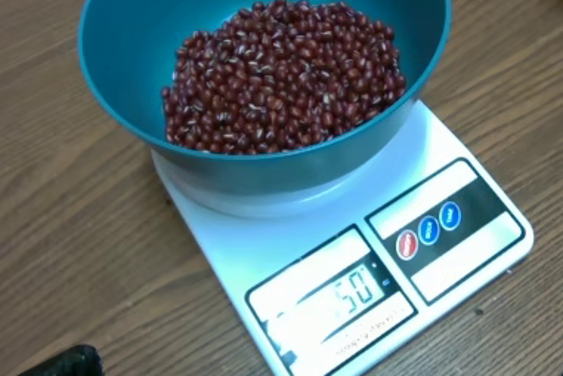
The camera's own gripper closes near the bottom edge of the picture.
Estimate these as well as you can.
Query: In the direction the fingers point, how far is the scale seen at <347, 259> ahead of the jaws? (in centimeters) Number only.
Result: 13.7
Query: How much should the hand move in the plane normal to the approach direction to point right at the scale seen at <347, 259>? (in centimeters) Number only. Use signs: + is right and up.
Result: (0.4, -6.1)
